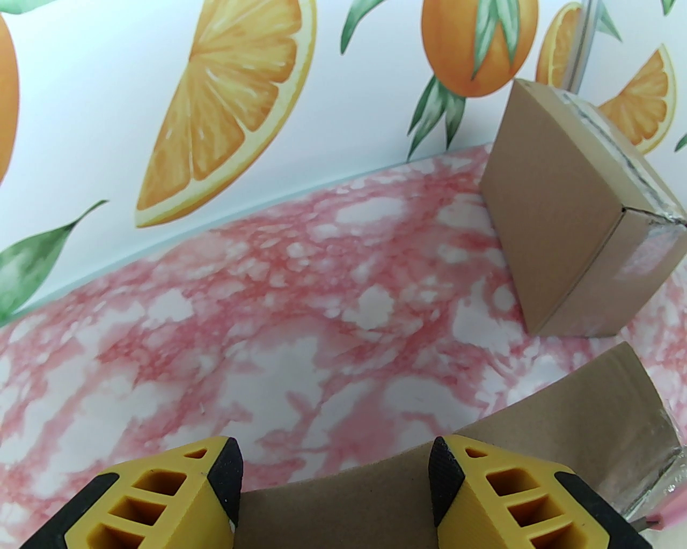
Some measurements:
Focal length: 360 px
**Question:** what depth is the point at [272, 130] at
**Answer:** 14.7 in

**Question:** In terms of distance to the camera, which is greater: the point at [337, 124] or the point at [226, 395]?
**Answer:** the point at [337, 124]

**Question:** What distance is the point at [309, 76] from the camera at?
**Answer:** 13.5 in

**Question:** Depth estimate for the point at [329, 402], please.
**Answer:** 10.6 in

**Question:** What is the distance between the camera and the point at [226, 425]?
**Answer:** 10.0 in

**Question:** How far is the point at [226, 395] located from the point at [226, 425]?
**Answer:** 1.0 in

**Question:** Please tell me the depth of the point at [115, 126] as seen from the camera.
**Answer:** 10.7 in

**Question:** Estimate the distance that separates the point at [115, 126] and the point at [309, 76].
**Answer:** 8.2 in

